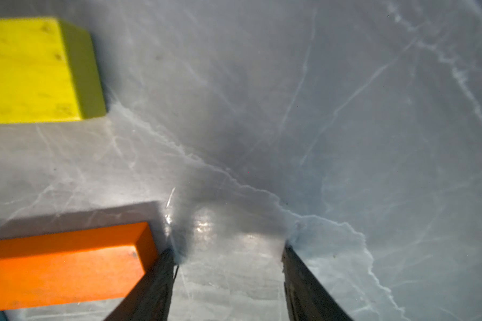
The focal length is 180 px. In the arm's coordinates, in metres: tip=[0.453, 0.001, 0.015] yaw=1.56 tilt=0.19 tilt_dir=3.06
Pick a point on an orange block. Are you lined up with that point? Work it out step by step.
Orange block: at (61, 267)
Going straight down, the gripper lands at: (230, 255)
Error right in the image: about -0.078 m
Error up in the image: about 0.007 m, after correcting for the viewing angle (in raw pixels, the point is below the landing spot)
Image right, in the arm's axes = (cos(yaw), sin(yaw)) = (cos(1.56), sin(1.56)) = (0.011, 1.000)
Image up, in the arm's axes = (-sin(yaw), cos(yaw)) = (-1.000, 0.011)
Move = error right * image right + error up * image up = -0.078 * (0.011, 1.000) + 0.007 * (-1.000, 0.011) = (-0.008, -0.078) m
Target = tip + move = (0.453, 0.001) + (-0.008, -0.078) = (0.445, -0.077) m
Distance to move = sqrt((-0.008)^2 + (-0.078)^2) = 0.078 m
Lined up (within 0.02 m)? 0.078 >= 0.02, so no
